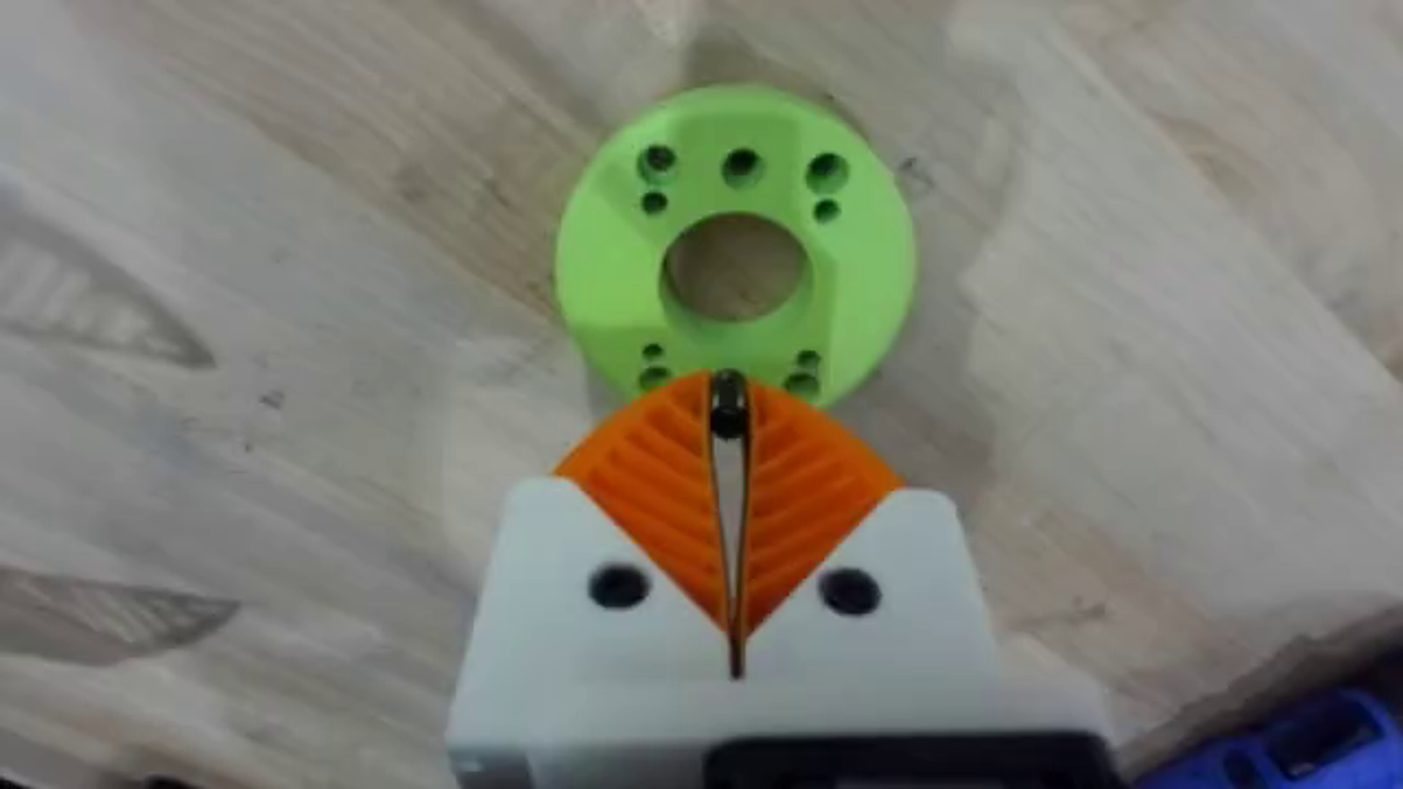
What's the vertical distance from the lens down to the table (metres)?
0.199 metres.
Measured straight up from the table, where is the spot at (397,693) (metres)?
0.000 metres.
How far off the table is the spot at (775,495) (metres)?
0.092 metres.
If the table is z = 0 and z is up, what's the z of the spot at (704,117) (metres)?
0.021 metres.
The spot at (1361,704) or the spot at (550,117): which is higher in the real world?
The spot at (1361,704).
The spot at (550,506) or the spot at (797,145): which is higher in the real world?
The spot at (550,506).
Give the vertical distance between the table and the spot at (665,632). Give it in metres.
0.126 metres.
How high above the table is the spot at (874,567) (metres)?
0.113 metres.
